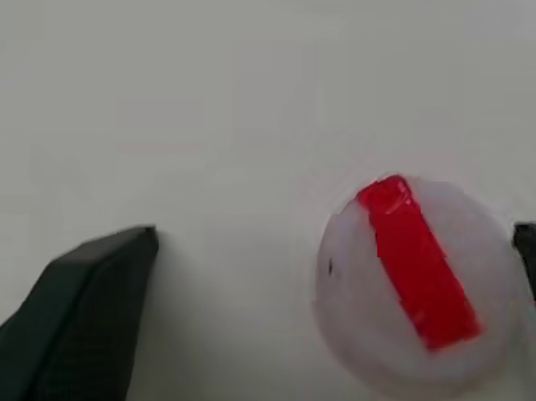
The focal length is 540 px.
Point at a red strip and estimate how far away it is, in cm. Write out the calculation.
Location: (433, 300)
Opposite edges: (374, 182), (455, 342)
Span in pixels = sqrt((455 - 374)^2 + (342 - 182)^2) = 179 px
Actual span ≈ 3.1 cm
Distance = focal length * actual span / span in pixels = 540 * 3.1 / 179 = 9.4 cm
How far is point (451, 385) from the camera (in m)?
0.09
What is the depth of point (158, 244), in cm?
10.2
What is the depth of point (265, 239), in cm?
10.3
